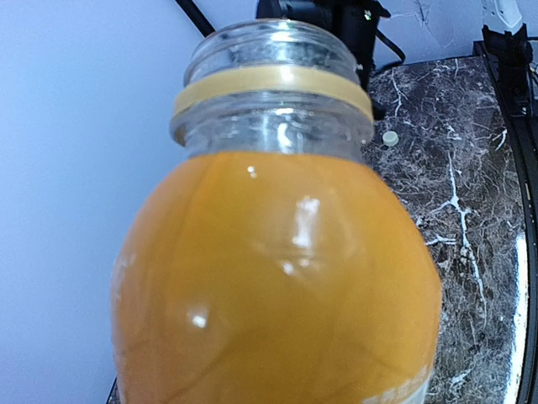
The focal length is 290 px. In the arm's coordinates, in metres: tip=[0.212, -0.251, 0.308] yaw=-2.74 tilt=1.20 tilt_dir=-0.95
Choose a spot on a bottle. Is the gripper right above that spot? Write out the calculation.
Bottle: pixel (275, 279)
Spot straight below the gripper: (268, 356)
Gap right in the image ≈ 0.030 m
Gap up in the image ≈ 0.002 m
Image right, in the arm's axes = (cos(yaw), sin(yaw)) = (cos(-2.74), sin(-2.74)) = (-0.920, -0.391)
Image up, in the arm's axes = (-sin(yaw), cos(yaw)) = (0.391, -0.920)
Move = gap right · image right + gap up · image up = 0.030 · (-0.920, -0.391) + 0.002 · (0.391, -0.920) = (-0.027, -0.014) m
New position = tip + move = (0.212, -0.251) + (-0.027, -0.014) = (0.185, -0.265) m
Length of the move = √((-0.027)² + (-0.014)²) = 0.030 m
Lined up (within 0.02 m)? 0.030 ≥ 0.02, so no
